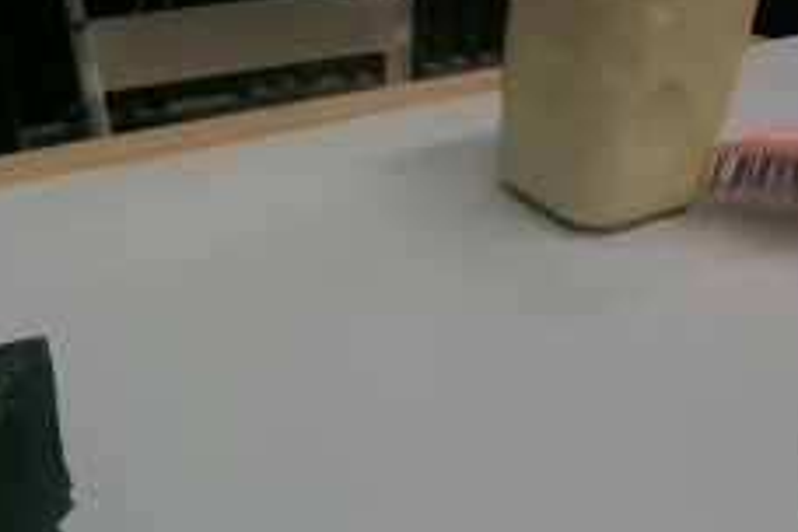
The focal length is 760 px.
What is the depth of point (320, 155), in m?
0.424
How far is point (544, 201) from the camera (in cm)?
36.0
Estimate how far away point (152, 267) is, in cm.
32.7
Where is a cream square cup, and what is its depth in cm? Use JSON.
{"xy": [635, 1], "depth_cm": 28.7}
